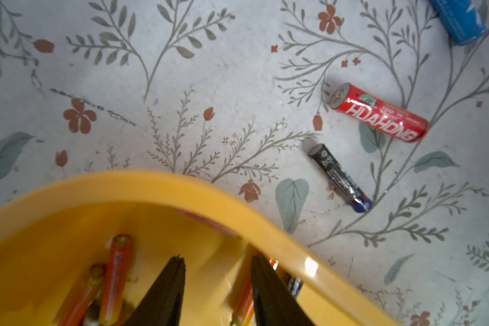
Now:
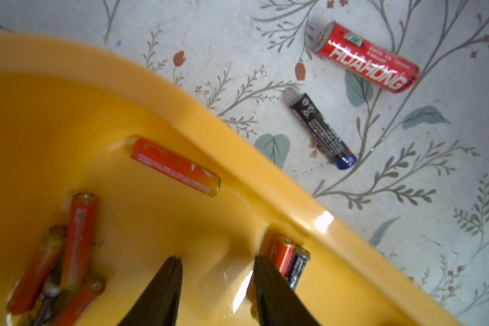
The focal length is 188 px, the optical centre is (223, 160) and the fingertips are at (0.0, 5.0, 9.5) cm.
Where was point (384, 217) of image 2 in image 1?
[399, 254]
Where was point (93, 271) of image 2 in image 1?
[127, 307]
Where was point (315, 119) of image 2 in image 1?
[333, 168]
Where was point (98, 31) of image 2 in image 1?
[138, 92]
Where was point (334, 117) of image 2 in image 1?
[349, 162]
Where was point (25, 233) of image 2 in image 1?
[69, 273]
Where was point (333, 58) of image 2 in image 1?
[349, 114]
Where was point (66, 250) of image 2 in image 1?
[105, 289]
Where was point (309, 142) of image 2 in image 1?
[327, 185]
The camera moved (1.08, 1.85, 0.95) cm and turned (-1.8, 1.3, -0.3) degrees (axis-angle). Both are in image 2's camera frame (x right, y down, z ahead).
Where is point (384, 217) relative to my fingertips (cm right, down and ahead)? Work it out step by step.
Match in image 1: (399, 254)
Lens distortion: small, but non-square pixels can throw off triangulation
Depth by eye: about 10.3 cm
Right of the camera = (x - centre x) * depth / focal length = (384 - 223) * 10.3 / 188 = 8.8 cm
Down from the camera = (y - centre y) * depth / focal length = (217 - 160) * 10.3 / 188 = 3.1 cm
Offset = (right, down, depth) - fingertips = (8.8, 3.1, 10.3) - (0.0, 5.0, 9.5) = (8.8, -1.9, 0.8) cm
Between the fingers? no
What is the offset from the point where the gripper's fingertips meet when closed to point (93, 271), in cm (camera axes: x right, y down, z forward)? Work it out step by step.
Match in image 1: (127, 307)
Lens distortion: small
Without the rotation = (127, 307) rotated by (1.8, -1.3, 0.3) degrees = (123, 299)
Disparity in x = 123 - 93 = 30 px
Pixels from centre = 123 - 223 = -100 px
Depth = (focal length * move right - pixels from centre * move ahead) / disparity = (188 * 1.08 - (-100) * 0.95) / 30 = (203.04 - (-95)) / 30 = 298.04 / 30 = 9.9 cm
Right of the camera: about -6.9 cm
Down from the camera: about 5.5 cm
Offset = (right, down, depth) - fingertips = (-6.9, 5.5, 9.9) - (0.0, 5.0, 9.5) = (-6.9, 0.5, 0.4) cm
Between the fingers? no
